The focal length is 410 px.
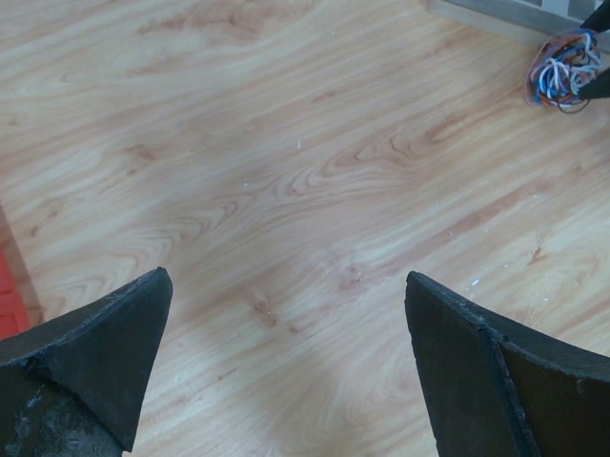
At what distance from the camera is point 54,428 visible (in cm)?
7.4

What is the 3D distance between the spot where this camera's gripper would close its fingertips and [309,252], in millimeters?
236

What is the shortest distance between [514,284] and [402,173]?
15.8 centimetres

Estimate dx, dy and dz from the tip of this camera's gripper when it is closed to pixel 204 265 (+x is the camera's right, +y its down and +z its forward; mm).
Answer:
(-83, 14, 217)

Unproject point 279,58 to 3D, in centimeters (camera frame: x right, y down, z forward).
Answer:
(-2.5, -16.8, 40.6)

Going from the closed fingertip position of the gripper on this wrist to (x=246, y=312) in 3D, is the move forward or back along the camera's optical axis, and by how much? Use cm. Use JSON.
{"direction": "forward", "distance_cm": 21.8}

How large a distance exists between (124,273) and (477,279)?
0.33 meters

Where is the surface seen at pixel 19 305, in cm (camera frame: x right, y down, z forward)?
(-22.1, 5.9, 30.7)

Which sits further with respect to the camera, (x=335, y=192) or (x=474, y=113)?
(x=474, y=113)

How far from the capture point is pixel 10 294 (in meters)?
0.30

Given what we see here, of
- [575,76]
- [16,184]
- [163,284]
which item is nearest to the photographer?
[163,284]

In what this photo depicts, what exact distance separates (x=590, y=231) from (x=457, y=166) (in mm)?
162

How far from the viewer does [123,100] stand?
1.222 feet

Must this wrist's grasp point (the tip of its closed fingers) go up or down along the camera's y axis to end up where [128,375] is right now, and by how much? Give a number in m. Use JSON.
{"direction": "down", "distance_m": 0.021}

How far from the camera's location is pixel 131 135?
36.9cm

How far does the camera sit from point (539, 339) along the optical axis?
0.301ft

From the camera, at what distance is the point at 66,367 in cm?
7.7

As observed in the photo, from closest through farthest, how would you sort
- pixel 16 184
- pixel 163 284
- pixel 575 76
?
pixel 163 284
pixel 16 184
pixel 575 76

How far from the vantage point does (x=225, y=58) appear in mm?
396

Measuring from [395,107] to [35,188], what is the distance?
345 millimetres

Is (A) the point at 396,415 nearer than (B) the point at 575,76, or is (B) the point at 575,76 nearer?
(A) the point at 396,415

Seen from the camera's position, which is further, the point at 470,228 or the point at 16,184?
the point at 470,228

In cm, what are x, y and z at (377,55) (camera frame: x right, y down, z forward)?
(7.4, -17.7, 42.5)

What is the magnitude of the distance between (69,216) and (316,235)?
221 millimetres

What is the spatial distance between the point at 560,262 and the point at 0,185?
53.9cm

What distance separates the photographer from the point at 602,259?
441mm

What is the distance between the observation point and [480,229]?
0.42 meters
